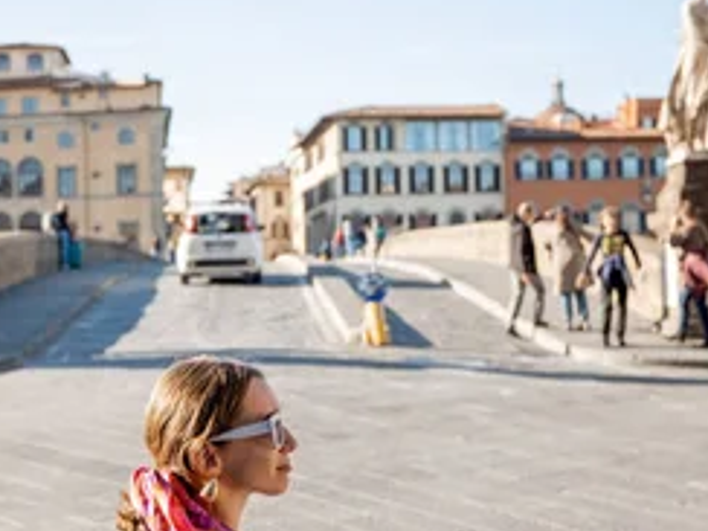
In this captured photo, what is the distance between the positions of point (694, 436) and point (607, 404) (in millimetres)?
1532

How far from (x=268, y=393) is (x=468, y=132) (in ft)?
236

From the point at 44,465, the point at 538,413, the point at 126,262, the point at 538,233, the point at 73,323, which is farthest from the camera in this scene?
the point at 126,262

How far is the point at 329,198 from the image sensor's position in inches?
3010

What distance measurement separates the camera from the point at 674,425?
9.37 m

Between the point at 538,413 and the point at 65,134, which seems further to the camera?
the point at 65,134

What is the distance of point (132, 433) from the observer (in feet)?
29.2

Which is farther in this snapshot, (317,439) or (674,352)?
(674,352)

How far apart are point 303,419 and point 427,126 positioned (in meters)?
64.7

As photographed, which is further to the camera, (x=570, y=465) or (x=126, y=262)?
(x=126, y=262)

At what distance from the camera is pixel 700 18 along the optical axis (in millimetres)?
14558

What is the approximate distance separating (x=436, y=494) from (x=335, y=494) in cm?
55

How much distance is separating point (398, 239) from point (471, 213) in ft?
89.5

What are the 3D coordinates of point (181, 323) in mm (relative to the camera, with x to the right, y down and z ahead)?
(-2536, 852, 18556)

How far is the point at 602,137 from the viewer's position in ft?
238

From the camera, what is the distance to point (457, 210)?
73.2m

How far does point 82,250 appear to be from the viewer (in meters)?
36.0

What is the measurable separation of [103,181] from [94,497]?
6950 cm

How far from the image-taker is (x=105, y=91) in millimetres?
74349

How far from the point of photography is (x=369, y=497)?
22.5ft

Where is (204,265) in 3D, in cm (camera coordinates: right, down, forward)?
(-309, 0, 2611)

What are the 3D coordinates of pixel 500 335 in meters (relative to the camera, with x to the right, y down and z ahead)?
(1.87, 0.90, 16.63)

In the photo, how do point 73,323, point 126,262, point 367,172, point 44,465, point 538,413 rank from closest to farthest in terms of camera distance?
1. point 44,465
2. point 538,413
3. point 73,323
4. point 126,262
5. point 367,172
